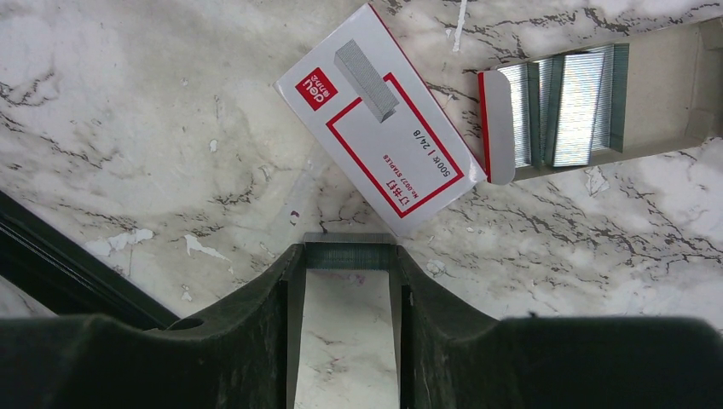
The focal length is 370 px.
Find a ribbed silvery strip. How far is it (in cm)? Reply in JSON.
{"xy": [516, 72], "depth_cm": 11.8}
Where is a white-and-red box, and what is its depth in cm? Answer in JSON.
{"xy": [355, 91], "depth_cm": 11.8}
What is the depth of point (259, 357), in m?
0.08
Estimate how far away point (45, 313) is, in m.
0.17
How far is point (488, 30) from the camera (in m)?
0.12
